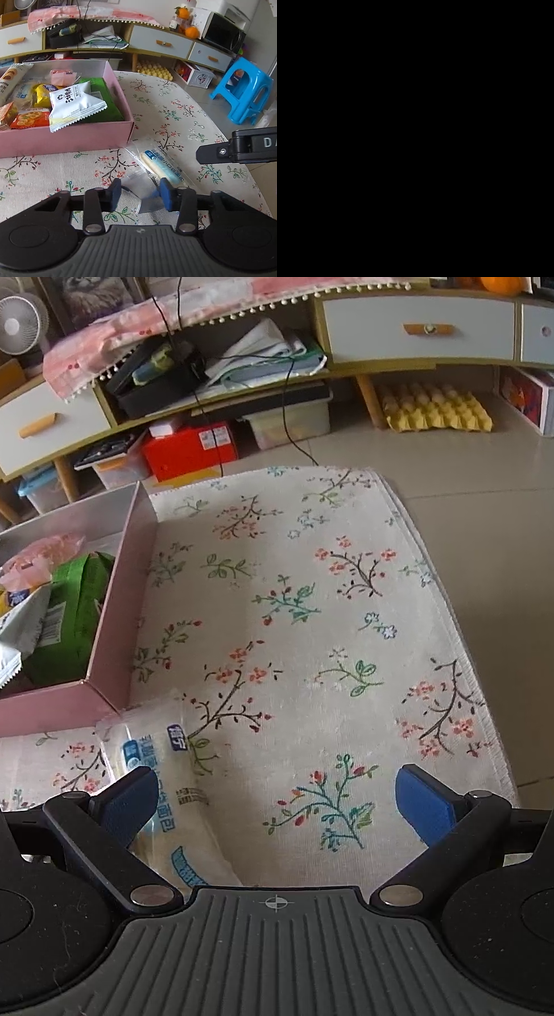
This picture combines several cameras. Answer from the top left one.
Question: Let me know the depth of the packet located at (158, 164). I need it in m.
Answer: 0.179 meters

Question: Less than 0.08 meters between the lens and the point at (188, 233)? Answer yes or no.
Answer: yes

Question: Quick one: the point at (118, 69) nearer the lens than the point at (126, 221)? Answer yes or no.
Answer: no

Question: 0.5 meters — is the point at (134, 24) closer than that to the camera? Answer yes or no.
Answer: no

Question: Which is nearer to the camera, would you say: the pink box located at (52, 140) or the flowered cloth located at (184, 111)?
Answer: the pink box

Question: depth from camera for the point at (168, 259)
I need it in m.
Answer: 0.041 meters

